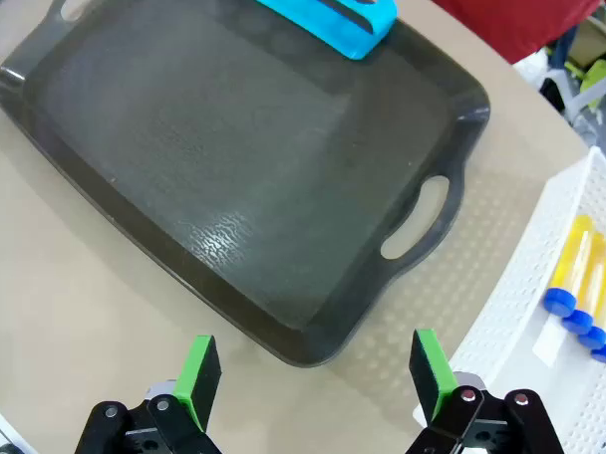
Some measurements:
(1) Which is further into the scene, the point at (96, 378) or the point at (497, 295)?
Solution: point at (497, 295)
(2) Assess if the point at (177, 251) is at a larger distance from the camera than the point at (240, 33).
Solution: no
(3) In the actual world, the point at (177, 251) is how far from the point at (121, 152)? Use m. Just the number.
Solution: 0.094
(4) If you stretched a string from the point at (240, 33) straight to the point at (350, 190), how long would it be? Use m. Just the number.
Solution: 0.171
